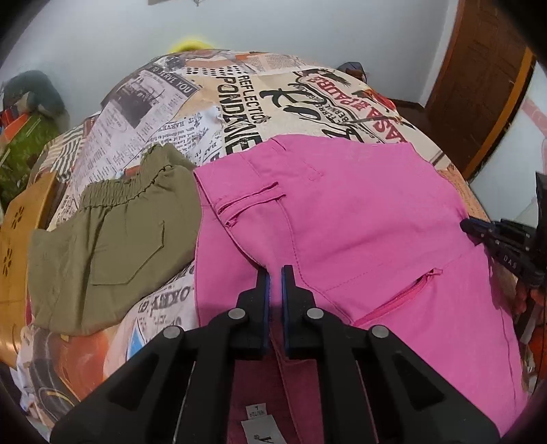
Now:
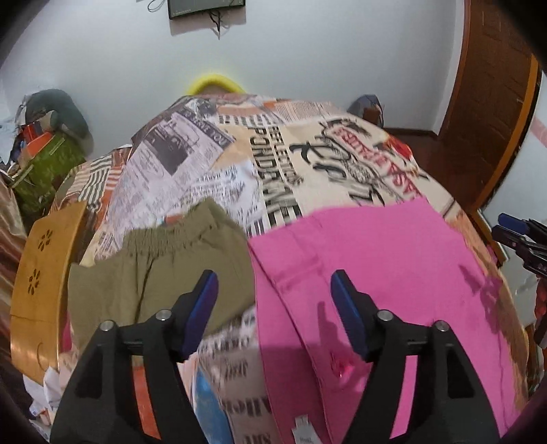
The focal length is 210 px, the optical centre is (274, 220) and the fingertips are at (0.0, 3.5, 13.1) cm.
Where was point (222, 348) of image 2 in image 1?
[161, 303]
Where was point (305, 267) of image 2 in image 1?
[259, 192]
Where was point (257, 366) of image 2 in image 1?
[192, 321]
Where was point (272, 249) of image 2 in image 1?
[222, 176]
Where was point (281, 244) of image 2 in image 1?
[233, 170]
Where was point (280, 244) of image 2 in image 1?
[231, 170]
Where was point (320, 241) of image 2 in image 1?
[282, 166]
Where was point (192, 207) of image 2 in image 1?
[148, 152]
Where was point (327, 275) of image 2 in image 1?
[288, 202]
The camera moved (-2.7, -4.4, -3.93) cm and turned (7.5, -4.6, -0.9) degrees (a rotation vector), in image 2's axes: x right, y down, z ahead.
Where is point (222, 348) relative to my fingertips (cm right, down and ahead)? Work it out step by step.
Same point in image 1: (161, 303)
Lens distortion: too large to triangulate
Estimated depth ≈ 17.4 cm
Right of the camera ≈ -5.1 cm
Down from the camera ≈ 12.6 cm
From the fingertips = (right, down, depth) − fingertips = (-5.1, 12.6, 17.4) − (0.0, 3.5, 13.1) = (-5.1, 9.1, 4.3) cm
Between the fingers? no
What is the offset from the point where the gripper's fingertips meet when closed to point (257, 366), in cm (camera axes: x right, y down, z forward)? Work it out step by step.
Same point in image 1: (192, 321)
Lens distortion: too large to triangulate
Estimated depth ≈ 14.2 cm
Right of the camera ≈ -1.4 cm
Down from the camera ≈ 12.1 cm
From the fingertips = (right, down, depth) − fingertips = (-1.4, 12.1, 14.2) − (0.0, 3.5, 13.1) = (-1.4, 8.6, 1.1) cm
Between the fingers? no
